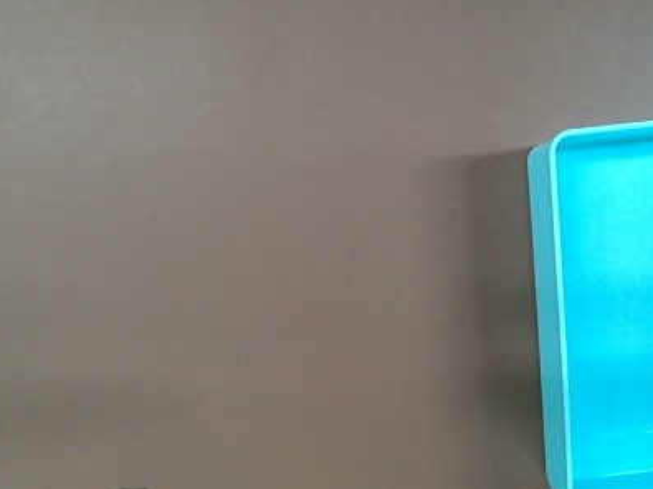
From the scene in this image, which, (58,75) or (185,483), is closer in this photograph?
(58,75)

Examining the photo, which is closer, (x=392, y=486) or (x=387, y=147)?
(x=387, y=147)

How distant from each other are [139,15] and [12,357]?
30.4 cm

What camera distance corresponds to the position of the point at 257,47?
1.698 ft

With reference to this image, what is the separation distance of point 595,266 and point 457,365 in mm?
145

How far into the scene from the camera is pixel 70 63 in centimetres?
52.9

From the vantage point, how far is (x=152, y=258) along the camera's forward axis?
1.787 ft

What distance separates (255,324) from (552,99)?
307mm

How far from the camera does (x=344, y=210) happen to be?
0.529 meters

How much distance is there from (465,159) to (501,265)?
9.3 centimetres

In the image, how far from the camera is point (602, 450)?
0.539 meters

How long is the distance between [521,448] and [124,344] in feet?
1.168

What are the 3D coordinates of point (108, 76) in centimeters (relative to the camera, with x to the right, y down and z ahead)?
(-17.1, -13.2, 52.8)

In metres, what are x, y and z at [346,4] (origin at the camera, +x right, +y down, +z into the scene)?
(0.016, -0.187, 0.509)

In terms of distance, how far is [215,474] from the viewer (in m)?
0.566

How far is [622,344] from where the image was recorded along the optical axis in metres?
0.527

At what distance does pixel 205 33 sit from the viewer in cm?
51.9

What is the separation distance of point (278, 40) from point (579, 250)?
29.8 cm

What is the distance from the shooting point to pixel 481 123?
20.20 inches

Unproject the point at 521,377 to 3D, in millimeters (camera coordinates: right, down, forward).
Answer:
(169, 116, 538)

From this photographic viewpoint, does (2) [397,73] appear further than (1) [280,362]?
No
